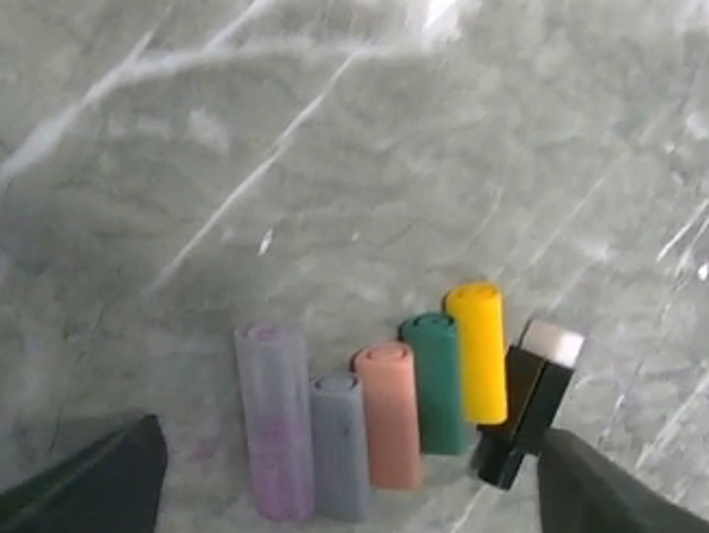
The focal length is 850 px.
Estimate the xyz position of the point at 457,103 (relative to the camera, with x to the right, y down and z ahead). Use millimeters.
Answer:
(22, -33, 179)

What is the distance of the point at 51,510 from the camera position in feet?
0.328

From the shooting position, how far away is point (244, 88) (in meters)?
0.152

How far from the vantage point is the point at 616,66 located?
0.203 metres

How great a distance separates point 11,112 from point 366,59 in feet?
0.213

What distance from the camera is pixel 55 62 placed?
0.439ft

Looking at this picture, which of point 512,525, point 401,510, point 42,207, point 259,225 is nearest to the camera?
point 42,207

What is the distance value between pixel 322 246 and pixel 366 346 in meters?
0.025

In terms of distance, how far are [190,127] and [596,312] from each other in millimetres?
121

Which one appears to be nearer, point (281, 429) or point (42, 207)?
point (42, 207)

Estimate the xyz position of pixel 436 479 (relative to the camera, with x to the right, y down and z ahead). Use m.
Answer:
(0.020, 0.051, 0.200)

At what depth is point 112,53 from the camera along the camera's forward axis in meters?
0.138

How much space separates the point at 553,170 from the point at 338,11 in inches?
2.67

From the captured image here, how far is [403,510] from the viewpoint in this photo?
0.643 ft

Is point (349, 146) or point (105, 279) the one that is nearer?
point (105, 279)

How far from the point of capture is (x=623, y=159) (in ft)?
0.695

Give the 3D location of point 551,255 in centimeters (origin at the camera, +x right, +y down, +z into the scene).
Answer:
(4.8, -0.2, 20.5)

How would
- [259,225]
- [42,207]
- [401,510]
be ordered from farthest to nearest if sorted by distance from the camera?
[401,510], [259,225], [42,207]

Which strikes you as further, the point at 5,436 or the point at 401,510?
the point at 401,510

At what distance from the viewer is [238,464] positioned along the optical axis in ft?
0.551

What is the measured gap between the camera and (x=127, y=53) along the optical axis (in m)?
0.140

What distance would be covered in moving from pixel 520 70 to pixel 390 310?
0.194 ft
